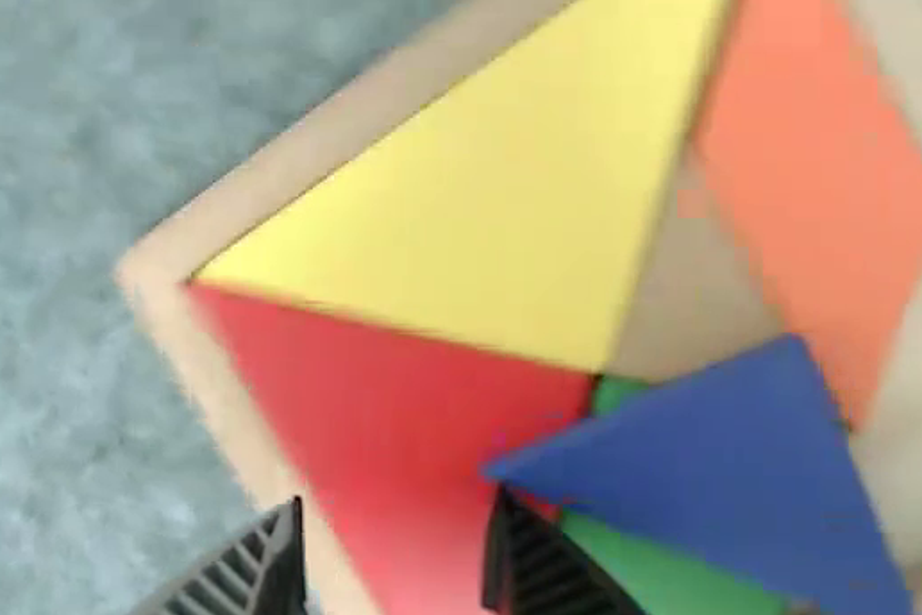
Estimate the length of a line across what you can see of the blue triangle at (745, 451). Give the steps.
Actual span ≈ 3.5 cm
Opposite edges: (702, 558), (792, 337)
Span in pixels = √((792 - 702)² + (558 - 337)²) = 239 px
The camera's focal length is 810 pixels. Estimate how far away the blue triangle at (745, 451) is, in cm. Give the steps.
Depth = focal length × actual span / span in pixels = 810 × 3.5 / 239 = 11.9 cm
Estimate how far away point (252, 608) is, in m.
0.10
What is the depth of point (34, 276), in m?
0.15
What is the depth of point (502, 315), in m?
0.13
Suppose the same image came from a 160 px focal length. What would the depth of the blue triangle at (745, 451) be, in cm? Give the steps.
Depth = focal length × actual span / span in pixels = 160 × 3.5 / 239 = 2.3 cm
